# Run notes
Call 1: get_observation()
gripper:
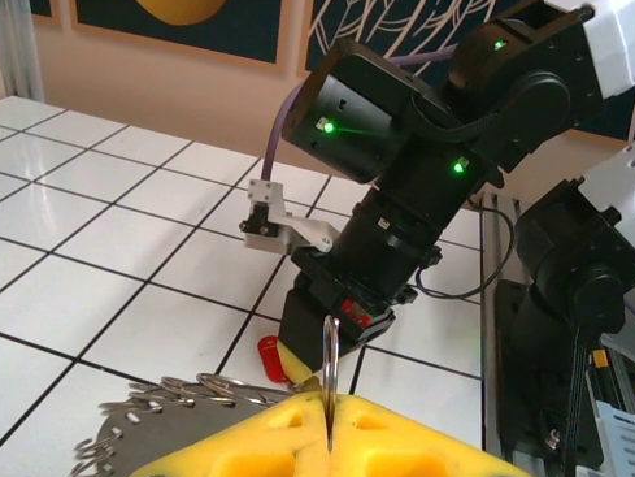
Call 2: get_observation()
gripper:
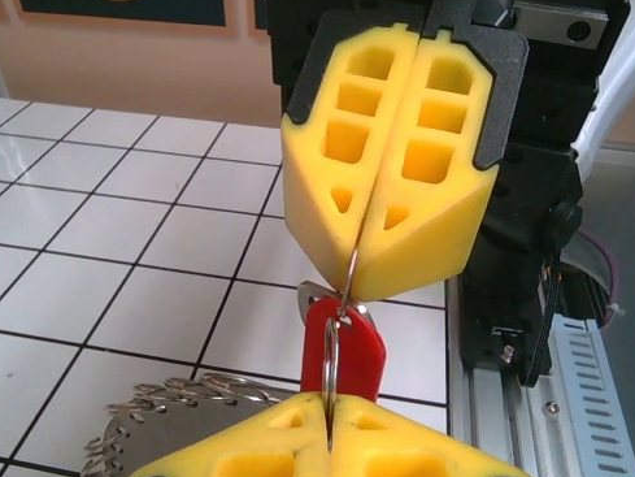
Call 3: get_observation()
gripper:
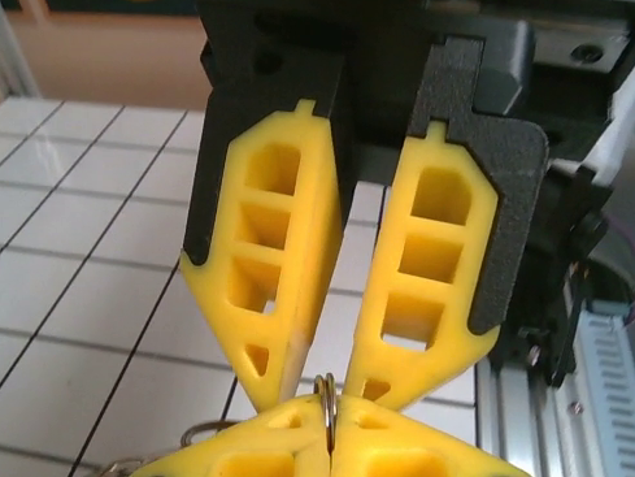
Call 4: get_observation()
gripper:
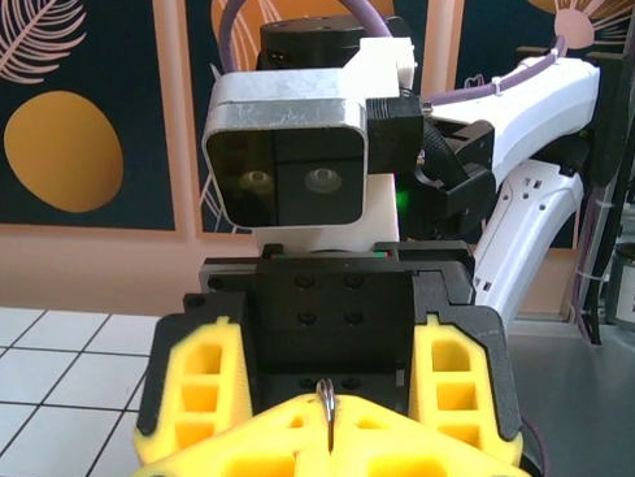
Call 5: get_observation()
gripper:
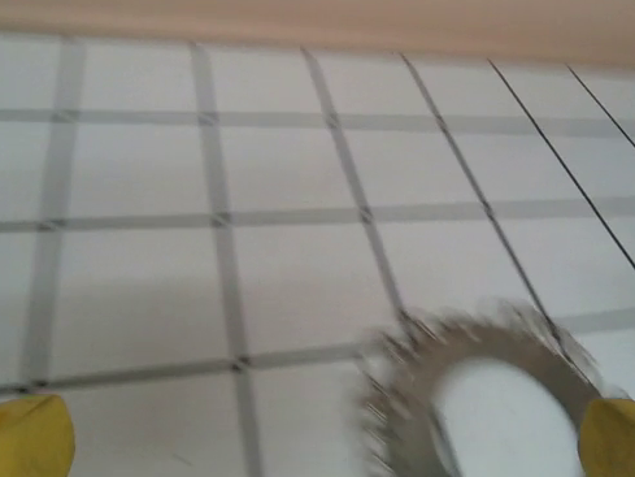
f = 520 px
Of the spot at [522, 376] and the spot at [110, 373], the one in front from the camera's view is the spot at [110, 373].
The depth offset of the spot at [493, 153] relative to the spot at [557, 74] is -11 cm.
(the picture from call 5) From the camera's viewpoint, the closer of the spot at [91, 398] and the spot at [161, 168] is the spot at [91, 398].
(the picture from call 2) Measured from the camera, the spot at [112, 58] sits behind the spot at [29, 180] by 16 cm.
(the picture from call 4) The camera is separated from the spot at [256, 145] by 12 cm.
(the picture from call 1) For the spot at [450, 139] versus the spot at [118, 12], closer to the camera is the spot at [450, 139].
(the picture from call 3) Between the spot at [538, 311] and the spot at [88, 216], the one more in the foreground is the spot at [538, 311].
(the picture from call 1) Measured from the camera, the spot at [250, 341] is 42 cm away.
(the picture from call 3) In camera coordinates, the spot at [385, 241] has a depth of 10 cm.
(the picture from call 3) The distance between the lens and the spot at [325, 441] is 7 cm.
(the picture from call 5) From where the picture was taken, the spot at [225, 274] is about 30 cm away.
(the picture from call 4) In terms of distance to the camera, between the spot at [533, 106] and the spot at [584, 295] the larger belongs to the spot at [584, 295].
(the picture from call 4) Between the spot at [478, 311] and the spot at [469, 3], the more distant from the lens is the spot at [469, 3].
